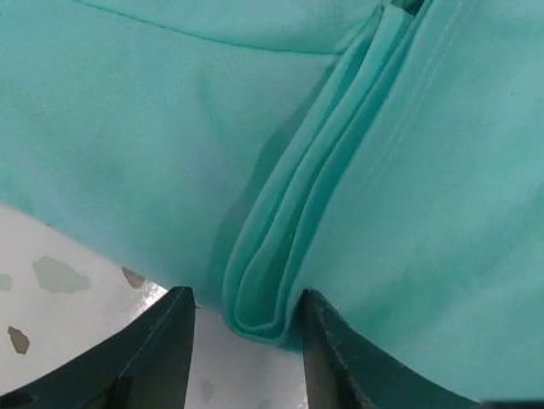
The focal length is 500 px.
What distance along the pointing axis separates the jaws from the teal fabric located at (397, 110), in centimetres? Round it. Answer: 4 centimetres
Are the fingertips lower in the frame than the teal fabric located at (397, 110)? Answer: yes
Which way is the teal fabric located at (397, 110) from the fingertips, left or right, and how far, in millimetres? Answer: right: 44 millimetres
